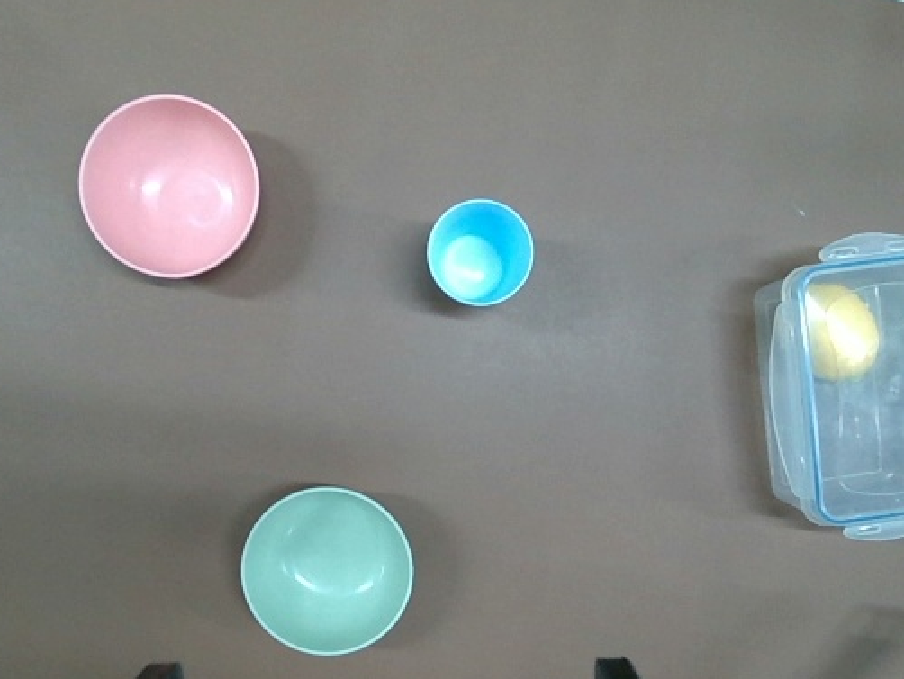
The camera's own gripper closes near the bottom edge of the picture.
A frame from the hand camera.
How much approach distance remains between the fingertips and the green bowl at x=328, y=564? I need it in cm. 41.9 centimetres
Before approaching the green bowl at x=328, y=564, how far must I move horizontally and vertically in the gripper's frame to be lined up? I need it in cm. 7.9 centimetres to the left / 11.6 centimetres down
